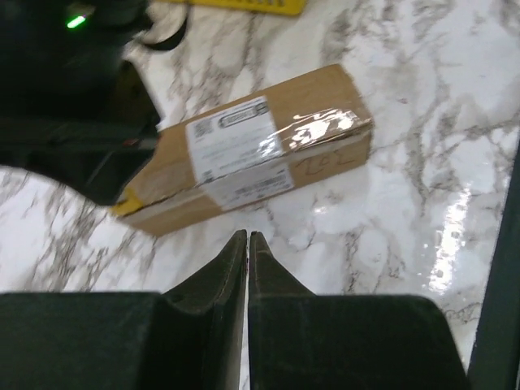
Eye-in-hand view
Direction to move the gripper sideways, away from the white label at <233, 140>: right.
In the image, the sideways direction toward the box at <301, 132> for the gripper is right.
